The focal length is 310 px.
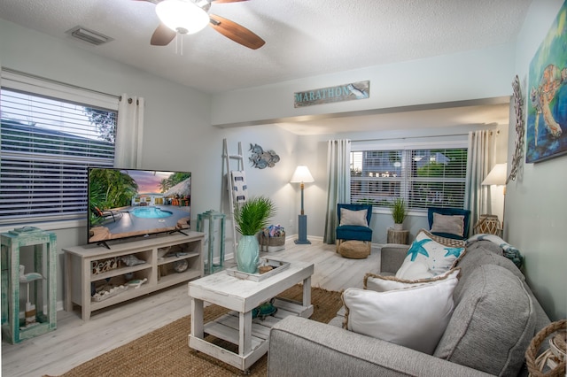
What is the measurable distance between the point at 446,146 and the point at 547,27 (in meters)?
4.06

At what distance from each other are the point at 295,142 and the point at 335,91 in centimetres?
322

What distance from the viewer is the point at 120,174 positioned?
9.75 feet

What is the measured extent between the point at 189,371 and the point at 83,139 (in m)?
2.35

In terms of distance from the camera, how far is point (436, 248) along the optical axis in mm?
2082

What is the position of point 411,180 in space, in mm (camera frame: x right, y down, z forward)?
(2355, -155, 5695)

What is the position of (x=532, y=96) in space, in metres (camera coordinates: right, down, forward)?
(1.42, -0.52, 1.77)

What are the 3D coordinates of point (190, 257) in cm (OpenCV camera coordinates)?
(-110, 81, 364)

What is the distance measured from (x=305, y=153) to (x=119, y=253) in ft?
14.7

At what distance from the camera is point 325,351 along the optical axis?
114cm

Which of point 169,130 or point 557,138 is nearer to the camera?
point 557,138

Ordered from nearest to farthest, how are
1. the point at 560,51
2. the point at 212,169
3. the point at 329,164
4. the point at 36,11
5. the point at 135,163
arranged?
the point at 560,51 → the point at 36,11 → the point at 135,163 → the point at 212,169 → the point at 329,164

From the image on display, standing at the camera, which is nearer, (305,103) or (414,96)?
(414,96)

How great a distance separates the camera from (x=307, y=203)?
6.63m

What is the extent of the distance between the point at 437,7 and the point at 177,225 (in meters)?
3.15

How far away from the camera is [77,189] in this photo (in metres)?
2.94

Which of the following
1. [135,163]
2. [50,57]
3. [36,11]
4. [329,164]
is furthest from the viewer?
[329,164]

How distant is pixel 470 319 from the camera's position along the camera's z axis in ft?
3.44

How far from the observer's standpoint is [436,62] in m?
2.89

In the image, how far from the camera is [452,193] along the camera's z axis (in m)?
5.44

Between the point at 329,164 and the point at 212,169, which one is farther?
the point at 329,164

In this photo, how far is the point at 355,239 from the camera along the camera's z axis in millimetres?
5211

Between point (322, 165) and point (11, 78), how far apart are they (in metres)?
4.97
